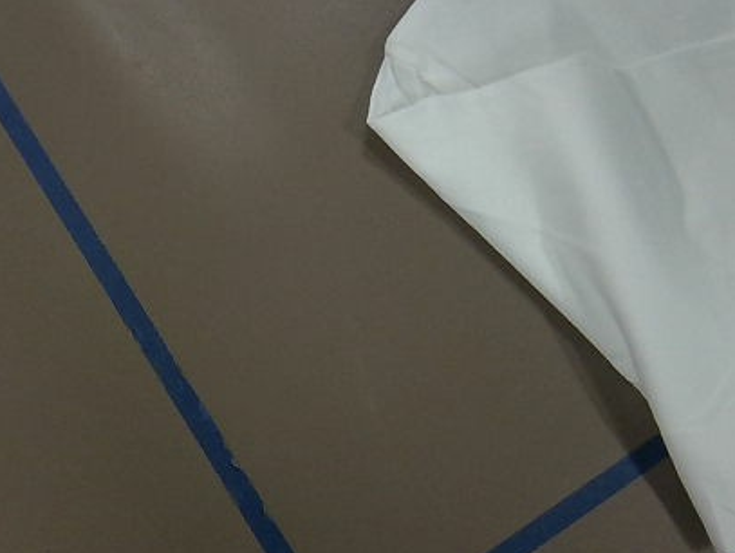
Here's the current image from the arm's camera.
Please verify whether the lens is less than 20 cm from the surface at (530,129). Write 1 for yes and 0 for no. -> 0
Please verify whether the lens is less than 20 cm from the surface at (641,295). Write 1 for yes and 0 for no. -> 0
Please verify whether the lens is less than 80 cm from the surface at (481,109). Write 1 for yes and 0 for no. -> 1
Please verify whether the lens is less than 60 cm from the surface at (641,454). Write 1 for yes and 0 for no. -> 1
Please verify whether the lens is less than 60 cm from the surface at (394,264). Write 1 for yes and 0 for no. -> 1
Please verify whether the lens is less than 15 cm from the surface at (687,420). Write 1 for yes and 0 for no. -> 0
